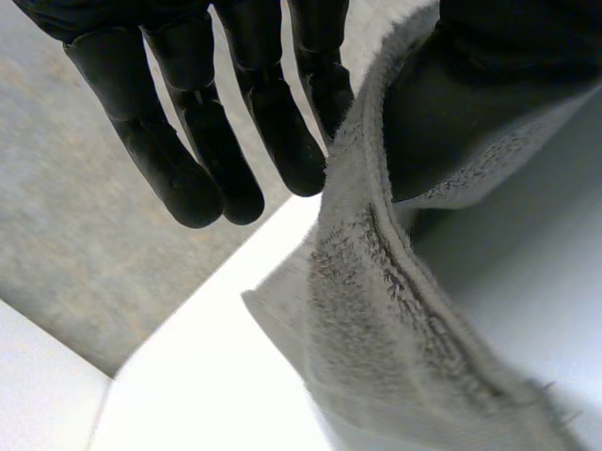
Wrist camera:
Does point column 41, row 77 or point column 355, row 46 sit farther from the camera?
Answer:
Point column 355, row 46
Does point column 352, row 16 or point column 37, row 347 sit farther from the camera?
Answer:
Point column 352, row 16
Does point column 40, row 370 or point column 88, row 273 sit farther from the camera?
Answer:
Point column 88, row 273
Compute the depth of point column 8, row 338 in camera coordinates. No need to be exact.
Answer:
21 inches
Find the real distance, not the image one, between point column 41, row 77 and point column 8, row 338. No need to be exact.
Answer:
16 inches
